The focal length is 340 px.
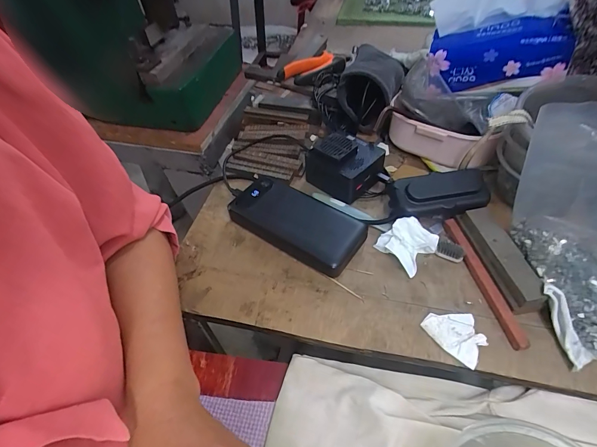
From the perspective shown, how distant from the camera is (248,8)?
78.60 inches

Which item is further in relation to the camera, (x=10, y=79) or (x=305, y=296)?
(x=305, y=296)

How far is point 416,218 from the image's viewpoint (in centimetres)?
36.8

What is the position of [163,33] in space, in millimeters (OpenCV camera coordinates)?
(-233, -331, 588)

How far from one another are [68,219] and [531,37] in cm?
45.9

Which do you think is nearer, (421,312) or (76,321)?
(76,321)

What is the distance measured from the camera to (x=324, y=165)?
40.9cm

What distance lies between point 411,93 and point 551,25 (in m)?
0.154

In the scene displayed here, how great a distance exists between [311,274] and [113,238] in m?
0.194

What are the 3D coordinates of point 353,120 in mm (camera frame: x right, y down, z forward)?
(80, -150, 490)

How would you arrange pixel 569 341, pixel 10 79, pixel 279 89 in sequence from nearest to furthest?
pixel 10 79 < pixel 569 341 < pixel 279 89

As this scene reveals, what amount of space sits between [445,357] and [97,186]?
0.314 m

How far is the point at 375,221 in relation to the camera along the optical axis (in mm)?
394

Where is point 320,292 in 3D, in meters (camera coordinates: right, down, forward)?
(0.023, 0.072, 0.351)

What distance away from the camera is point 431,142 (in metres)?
0.435

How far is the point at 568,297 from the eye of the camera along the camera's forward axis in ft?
1.004

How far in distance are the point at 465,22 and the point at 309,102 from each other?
22.7 cm

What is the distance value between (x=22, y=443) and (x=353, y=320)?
0.252 meters

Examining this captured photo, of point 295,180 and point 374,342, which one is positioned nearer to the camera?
point 374,342

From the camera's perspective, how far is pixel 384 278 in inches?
14.03

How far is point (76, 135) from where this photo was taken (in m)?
0.212

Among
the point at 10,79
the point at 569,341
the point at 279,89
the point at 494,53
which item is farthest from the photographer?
the point at 279,89

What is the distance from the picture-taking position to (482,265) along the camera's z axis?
1.132ft
